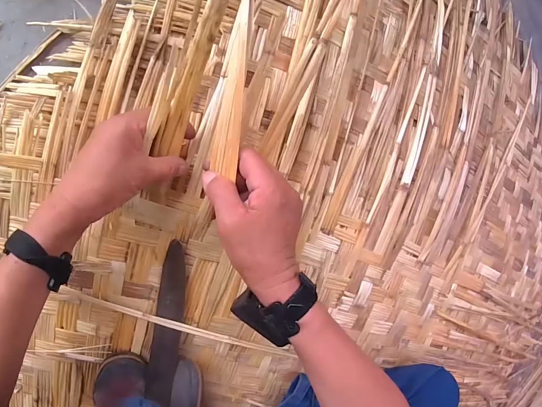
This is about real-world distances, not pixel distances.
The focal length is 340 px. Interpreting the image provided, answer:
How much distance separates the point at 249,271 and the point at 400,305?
0.340 meters

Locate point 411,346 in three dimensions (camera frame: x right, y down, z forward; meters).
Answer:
(0.269, 0.242, 0.555)

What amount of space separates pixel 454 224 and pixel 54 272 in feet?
1.838

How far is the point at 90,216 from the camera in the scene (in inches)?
9.90

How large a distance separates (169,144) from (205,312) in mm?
211

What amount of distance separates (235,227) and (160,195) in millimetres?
106

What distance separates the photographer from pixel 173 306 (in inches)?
14.77

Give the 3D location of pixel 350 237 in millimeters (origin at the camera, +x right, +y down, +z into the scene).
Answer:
(109, 43, 459)

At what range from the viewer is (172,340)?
0.375m

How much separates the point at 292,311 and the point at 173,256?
0.513ft

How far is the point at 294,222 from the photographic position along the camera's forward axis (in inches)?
12.12

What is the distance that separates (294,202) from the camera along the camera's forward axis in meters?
0.308

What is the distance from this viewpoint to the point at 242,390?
1.472 ft

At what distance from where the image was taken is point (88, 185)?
246 mm

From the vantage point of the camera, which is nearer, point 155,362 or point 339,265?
point 155,362

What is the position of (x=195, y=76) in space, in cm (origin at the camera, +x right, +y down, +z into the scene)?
(-6.3, -11.8, 29.4)

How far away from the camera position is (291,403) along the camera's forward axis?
446mm

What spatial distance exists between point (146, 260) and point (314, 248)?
0.210m

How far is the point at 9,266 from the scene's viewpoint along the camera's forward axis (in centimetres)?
19.9
